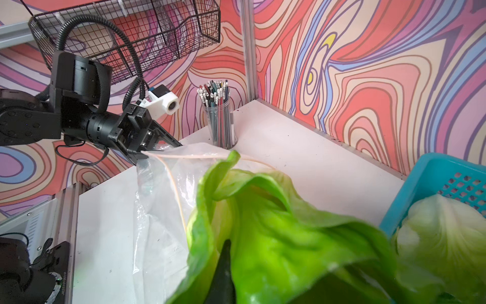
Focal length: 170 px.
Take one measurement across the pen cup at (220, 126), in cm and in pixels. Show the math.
Physical size ~ 7.8 cm
Edges: (209, 129), (233, 123)
Size in the image = sqrt((233 - 209)**2 + (129 - 123)**2) = 25 px
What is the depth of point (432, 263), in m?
0.227
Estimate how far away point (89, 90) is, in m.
0.247
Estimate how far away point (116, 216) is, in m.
0.442
